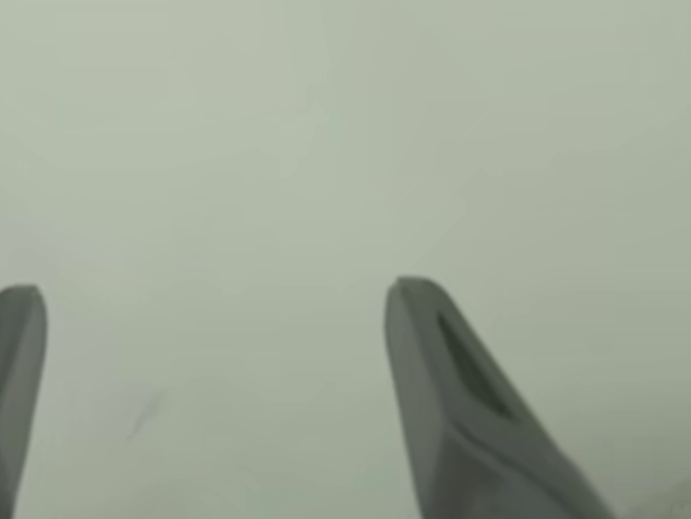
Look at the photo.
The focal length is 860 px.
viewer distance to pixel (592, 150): 39.8 cm
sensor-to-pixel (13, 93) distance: 40.3 cm
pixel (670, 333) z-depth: 44.0 cm
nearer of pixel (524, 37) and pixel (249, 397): Pixel (524, 37)
